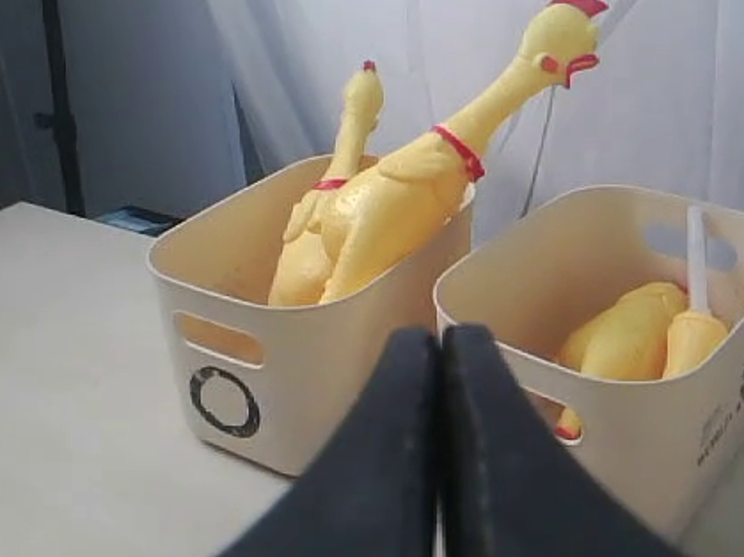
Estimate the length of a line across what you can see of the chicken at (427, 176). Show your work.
Actual span ≈ 25.3 cm
Edges: (331, 262), (595, 28)
Span in the image = √((595 - 331)² + (262 - 28)²) = 353 px
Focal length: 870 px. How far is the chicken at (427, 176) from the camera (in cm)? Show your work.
Depth = focal length · actual span / span in the image = 870 · 25.3 / 353 = 62.4 cm
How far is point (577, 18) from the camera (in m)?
0.626
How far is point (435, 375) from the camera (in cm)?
10.1
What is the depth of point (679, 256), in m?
0.699
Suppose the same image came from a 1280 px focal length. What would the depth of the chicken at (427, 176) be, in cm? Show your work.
Depth = focal length · actual span / span in the image = 1280 · 25.3 / 353 = 91.7 cm
